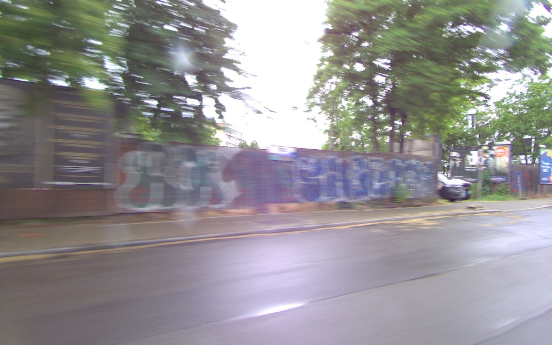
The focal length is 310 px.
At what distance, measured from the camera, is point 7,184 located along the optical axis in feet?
25.0

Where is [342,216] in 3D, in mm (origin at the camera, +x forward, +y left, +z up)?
(9699, -2098, -1335)

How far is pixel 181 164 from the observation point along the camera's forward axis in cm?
971

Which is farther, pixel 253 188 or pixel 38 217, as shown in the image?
pixel 253 188

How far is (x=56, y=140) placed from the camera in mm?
8057

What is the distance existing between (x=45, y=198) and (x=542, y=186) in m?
30.2

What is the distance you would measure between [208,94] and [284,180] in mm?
4188

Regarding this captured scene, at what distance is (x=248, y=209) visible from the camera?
10391 mm

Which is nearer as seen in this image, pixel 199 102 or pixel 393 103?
pixel 199 102

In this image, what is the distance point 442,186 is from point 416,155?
3.70 m

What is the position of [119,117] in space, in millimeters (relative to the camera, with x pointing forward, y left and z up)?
(10088, 5089, 1705)

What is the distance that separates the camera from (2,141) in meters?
7.57

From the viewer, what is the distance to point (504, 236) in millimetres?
7253

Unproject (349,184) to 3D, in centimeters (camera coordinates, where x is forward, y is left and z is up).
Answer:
(1325, -315, -48)

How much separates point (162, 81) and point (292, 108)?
21142mm

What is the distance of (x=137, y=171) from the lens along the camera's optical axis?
9084mm

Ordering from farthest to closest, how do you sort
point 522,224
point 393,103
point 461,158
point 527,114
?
1. point 527,114
2. point 461,158
3. point 393,103
4. point 522,224

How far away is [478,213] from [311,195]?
6.08 m

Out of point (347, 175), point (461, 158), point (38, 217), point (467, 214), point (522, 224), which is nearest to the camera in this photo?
point (38, 217)

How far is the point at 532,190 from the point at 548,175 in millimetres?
2757

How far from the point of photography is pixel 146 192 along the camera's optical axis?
30.2ft

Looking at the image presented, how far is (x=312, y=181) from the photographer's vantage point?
1230 centimetres

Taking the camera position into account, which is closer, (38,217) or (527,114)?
(38,217)
